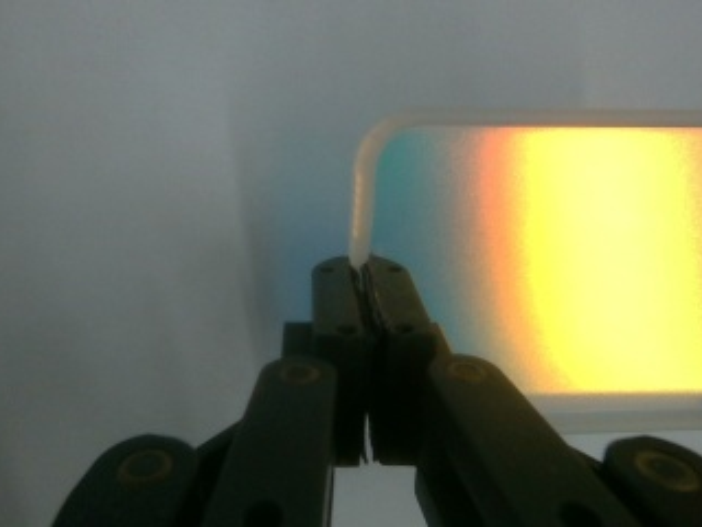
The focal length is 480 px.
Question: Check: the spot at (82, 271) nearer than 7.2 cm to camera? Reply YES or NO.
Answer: NO

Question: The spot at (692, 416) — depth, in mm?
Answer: Estimated at 118 mm.

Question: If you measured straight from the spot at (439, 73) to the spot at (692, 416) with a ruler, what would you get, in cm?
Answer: 11.8 cm or so.

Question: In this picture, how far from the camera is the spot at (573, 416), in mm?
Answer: That's 116 mm.

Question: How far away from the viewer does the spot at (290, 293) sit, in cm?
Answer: I'd estimate 14.9 cm.

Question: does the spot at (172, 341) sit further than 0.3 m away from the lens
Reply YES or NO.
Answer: NO

